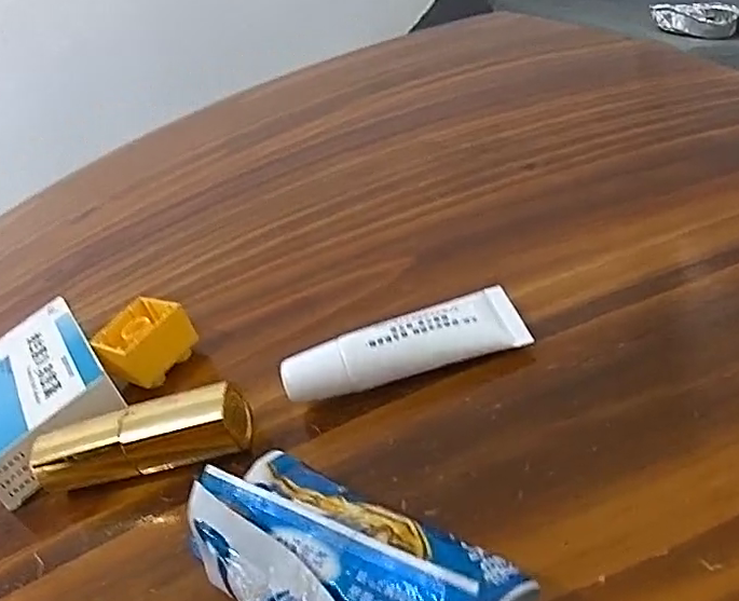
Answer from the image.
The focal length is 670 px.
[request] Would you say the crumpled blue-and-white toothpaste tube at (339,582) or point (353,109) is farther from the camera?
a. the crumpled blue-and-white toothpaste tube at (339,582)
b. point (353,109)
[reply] b
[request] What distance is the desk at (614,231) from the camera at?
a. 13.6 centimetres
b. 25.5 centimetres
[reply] b
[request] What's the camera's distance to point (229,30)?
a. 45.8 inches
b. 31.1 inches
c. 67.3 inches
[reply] c
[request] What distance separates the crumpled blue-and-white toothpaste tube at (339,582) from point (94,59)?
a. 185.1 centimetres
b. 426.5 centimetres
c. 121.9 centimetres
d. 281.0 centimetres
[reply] a
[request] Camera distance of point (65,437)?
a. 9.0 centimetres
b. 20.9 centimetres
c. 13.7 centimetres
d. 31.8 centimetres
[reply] b
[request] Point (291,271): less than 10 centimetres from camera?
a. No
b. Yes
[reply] a
